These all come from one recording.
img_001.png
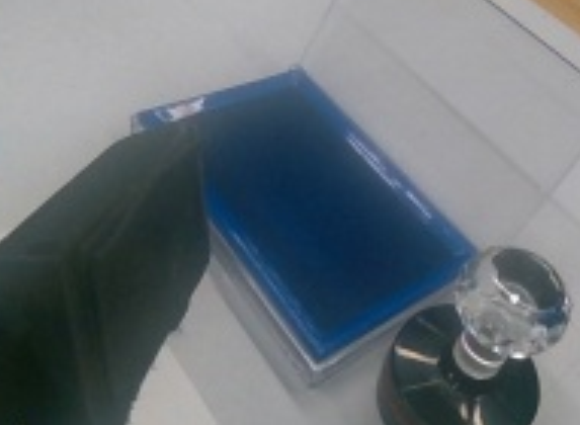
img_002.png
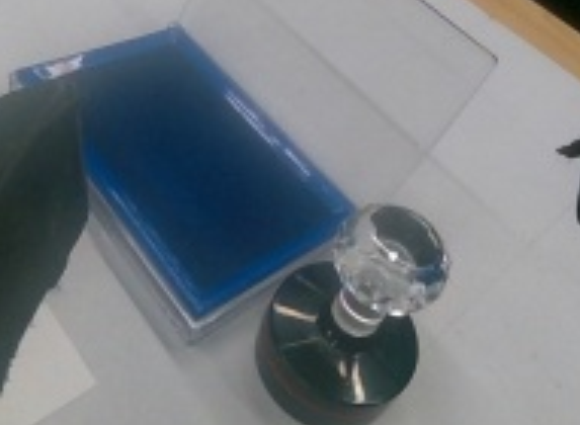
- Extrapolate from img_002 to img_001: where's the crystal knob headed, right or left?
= right
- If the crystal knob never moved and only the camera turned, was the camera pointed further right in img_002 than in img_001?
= yes
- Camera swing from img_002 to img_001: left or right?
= left
